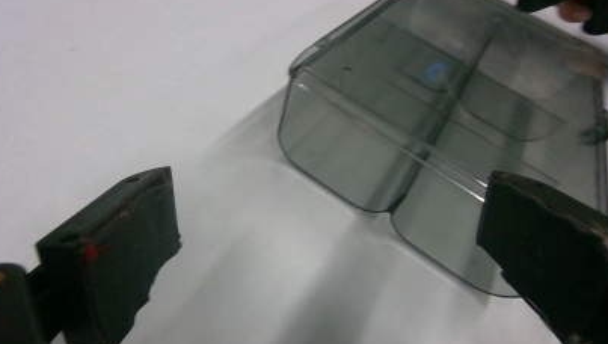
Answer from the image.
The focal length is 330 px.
Which has the lower depth value, the spot at pixel (x=210, y=116) or the spot at pixel (x=169, y=195)?
1: the spot at pixel (x=169, y=195)
2: the spot at pixel (x=210, y=116)
=> 1
Which has the lower depth value, the spot at pixel (x=430, y=175) or the box at (x=445, y=127)?
1: the spot at pixel (x=430, y=175)
2: the box at (x=445, y=127)
=> 1
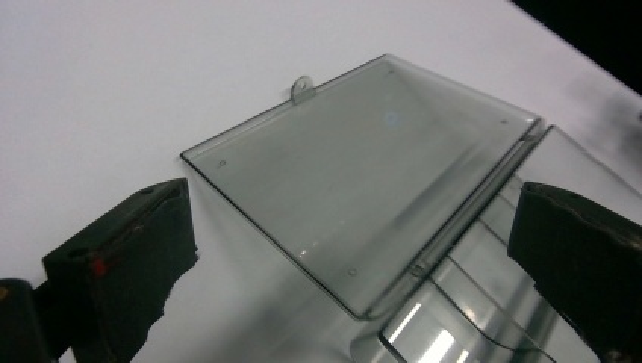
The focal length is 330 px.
Which has the lower depth value, the spot at pixel (x=557, y=268) or the lid at (x=364, y=162)?
1: the spot at pixel (x=557, y=268)
2: the lid at (x=364, y=162)
=> 1
Which has the lower depth value, the spot at pixel (x=444, y=198) or the hinge at (x=461, y=218)?
1: the hinge at (x=461, y=218)
2: the spot at pixel (x=444, y=198)
=> 1
